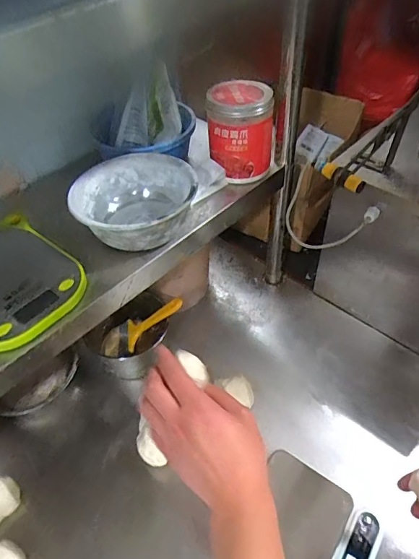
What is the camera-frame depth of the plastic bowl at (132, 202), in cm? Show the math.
Edge pixels: (67, 194), (196, 194)
Actual size across the line of sight ≈ 17.2 cm
Size in pixels = 196 − 67 = 129 px
Focal length ≈ 410 px
Distance = focal length × actual size / size in pixels = 410 × 17.2 / 129 = 54.7 cm
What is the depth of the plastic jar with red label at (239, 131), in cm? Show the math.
Edge pixels: (239, 80), (239, 183)
Actual size across the line of sight ≈ 15.2 cm
Size in pixels = 183 − 80 = 103 px
Distance = focal length × actual size / size in pixels = 410 × 15.2 / 103 = 60.5 cm
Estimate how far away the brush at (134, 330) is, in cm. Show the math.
Edge pixels: (112, 357), (175, 298)
Actual size across the line of sight ≈ 15.5 cm
Size in pixels = √((175 − 112)² + (357 − 298)²) = 86 px
Distance = focal length × actual size / size in pixels = 410 × 15.5 / 86 = 73.9 cm
